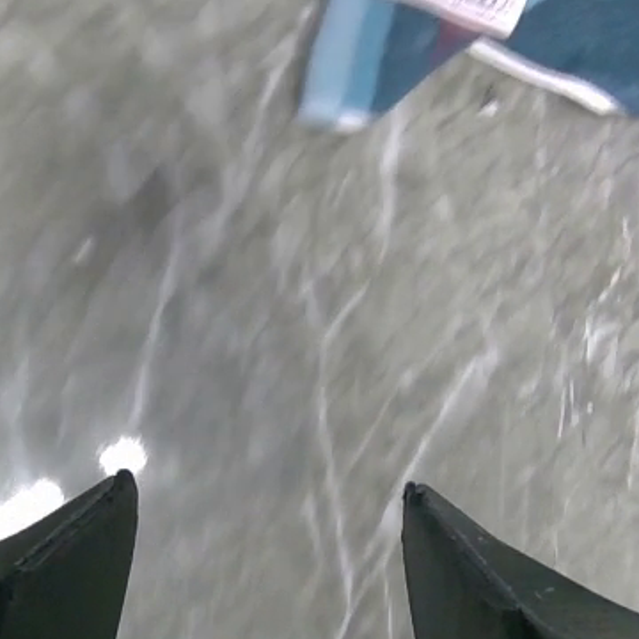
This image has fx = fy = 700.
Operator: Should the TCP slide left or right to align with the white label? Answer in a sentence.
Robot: To line up with the white label, the gripper must shift right.
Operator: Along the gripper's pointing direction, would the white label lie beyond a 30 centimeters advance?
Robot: no
